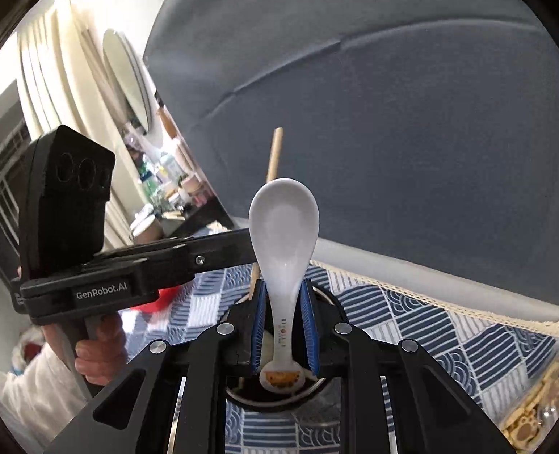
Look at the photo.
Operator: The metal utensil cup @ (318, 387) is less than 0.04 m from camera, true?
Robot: no
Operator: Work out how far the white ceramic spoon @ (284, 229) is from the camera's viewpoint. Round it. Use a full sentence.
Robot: Along the camera's viewing axis, the white ceramic spoon @ (284, 229) is 0.12 m out.
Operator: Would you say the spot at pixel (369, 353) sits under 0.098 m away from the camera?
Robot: yes
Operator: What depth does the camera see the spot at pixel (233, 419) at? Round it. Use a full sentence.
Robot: The distance between the lens and the spot at pixel (233, 419) is 0.21 m.
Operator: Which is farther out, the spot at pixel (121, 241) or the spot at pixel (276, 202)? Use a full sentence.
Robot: Comparing the spot at pixel (121, 241) with the spot at pixel (276, 202), the object at greater depth is the spot at pixel (121, 241).
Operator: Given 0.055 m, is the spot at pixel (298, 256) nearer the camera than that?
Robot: no
